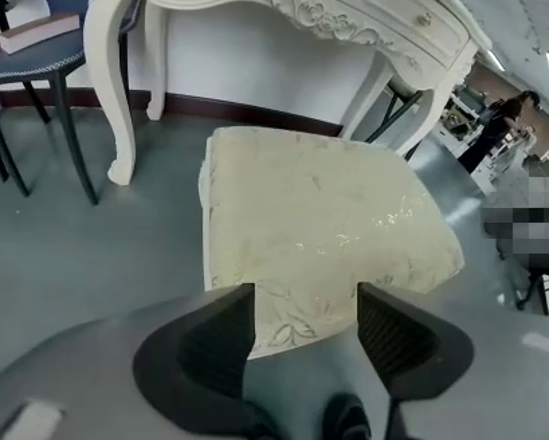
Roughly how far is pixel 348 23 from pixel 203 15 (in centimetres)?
55.2

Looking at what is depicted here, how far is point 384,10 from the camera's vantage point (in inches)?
9.80

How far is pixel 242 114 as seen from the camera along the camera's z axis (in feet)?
2.902

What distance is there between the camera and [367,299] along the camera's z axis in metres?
0.082

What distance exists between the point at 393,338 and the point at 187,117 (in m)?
1.030

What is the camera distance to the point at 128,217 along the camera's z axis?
0.549 meters

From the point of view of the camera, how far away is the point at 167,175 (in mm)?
660

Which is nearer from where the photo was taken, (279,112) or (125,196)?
(125,196)

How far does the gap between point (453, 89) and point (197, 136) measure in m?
0.964

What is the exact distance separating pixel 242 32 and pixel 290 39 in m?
0.188

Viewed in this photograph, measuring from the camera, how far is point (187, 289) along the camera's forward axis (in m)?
0.511

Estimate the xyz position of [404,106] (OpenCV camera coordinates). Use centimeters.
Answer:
(64.8, -56.3, 78.9)

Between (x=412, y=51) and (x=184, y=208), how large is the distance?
0.770 metres

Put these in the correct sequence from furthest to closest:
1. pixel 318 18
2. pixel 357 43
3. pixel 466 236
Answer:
pixel 466 236, pixel 357 43, pixel 318 18

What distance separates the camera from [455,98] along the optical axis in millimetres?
3487

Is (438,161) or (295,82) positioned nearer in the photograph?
(295,82)

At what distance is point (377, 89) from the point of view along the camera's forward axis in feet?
2.354

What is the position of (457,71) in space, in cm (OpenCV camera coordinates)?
(52.4, -42.1, 34.9)

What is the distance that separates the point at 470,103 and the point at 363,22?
20.835 feet

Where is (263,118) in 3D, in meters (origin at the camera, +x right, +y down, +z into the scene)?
(-0.062, -0.493, 0.916)

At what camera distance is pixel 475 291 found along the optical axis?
2.461 feet

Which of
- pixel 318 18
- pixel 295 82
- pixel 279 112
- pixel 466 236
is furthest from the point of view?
pixel 466 236

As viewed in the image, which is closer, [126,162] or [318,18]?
[318,18]
